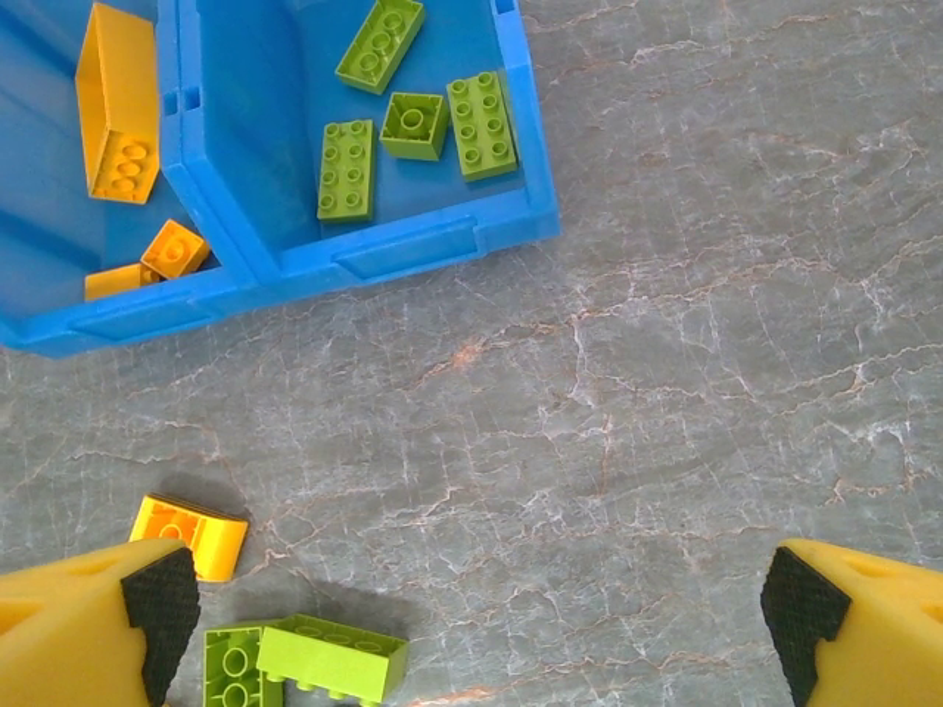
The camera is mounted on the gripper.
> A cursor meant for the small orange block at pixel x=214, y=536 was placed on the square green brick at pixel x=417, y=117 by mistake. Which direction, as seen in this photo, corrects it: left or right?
left
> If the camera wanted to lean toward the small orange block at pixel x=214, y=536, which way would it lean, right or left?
left
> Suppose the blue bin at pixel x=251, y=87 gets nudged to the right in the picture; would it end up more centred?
yes
